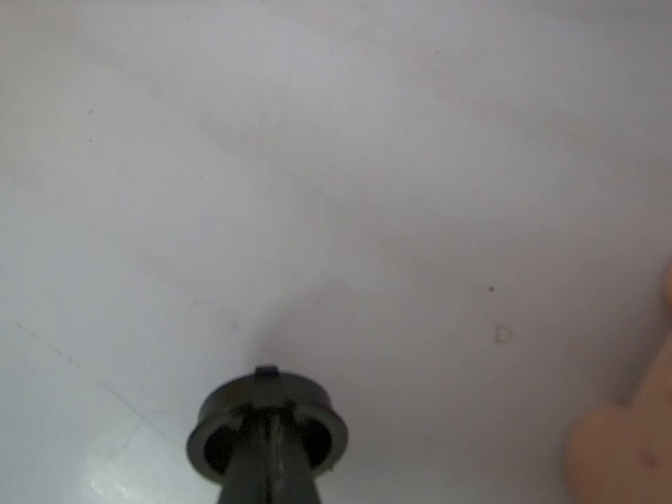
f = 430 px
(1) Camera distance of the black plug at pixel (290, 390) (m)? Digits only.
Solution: 0.095
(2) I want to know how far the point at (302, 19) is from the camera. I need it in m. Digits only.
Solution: 0.118
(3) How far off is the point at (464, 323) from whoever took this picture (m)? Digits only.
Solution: 0.122
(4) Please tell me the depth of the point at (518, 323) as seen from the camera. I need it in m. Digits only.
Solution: 0.123
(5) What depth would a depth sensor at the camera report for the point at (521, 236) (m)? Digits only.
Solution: 0.123
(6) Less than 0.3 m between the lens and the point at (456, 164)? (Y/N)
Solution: Y.
